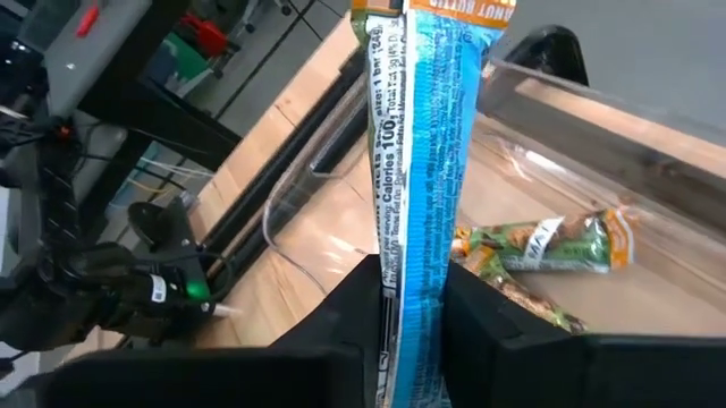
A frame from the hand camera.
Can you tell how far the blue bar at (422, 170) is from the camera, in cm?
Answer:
Somewhere near 7.9 cm.
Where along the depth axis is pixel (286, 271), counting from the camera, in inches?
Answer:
It's roughly 14.5 in from the lens.
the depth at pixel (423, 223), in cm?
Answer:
Roughly 8.1 cm from the viewpoint.
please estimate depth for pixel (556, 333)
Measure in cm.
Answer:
The camera is 6.0 cm from pixel (556, 333).
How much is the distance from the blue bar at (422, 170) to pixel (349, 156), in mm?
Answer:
It comes to 307 mm.
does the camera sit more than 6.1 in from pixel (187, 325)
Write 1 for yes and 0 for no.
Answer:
1
